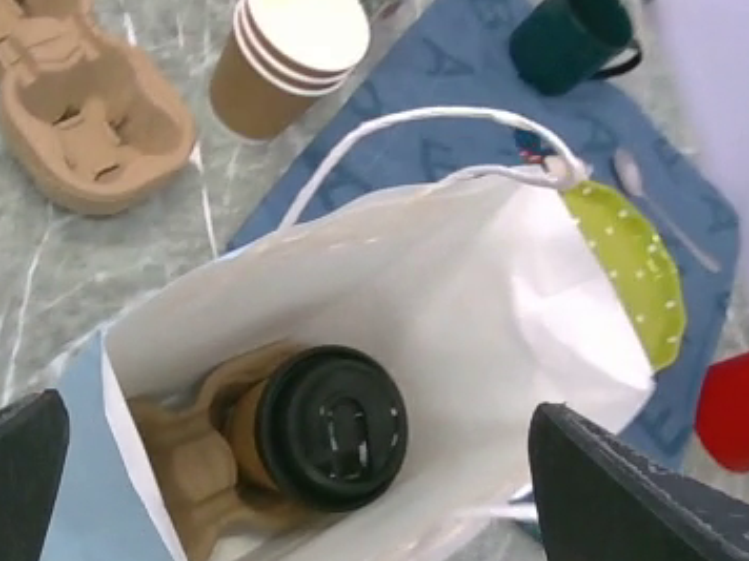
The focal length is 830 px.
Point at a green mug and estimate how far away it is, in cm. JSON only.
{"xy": [562, 47], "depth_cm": 76.4}
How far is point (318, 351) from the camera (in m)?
0.45
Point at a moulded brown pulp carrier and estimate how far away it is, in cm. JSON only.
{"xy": [99, 127], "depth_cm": 54.7}
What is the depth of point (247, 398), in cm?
45.3
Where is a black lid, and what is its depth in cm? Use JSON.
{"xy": [333, 429], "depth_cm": 42.9}
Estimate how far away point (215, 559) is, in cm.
50.3
